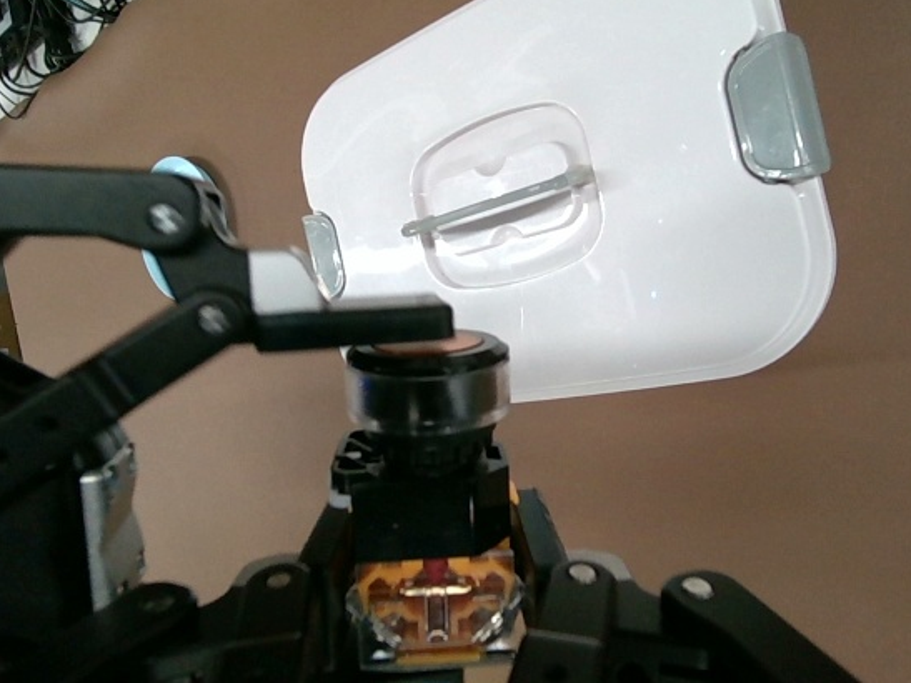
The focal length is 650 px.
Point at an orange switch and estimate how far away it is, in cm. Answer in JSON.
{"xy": [432, 383], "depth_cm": 12.3}
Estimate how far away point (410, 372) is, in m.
0.124
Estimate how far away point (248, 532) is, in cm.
82.0
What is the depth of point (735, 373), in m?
0.319
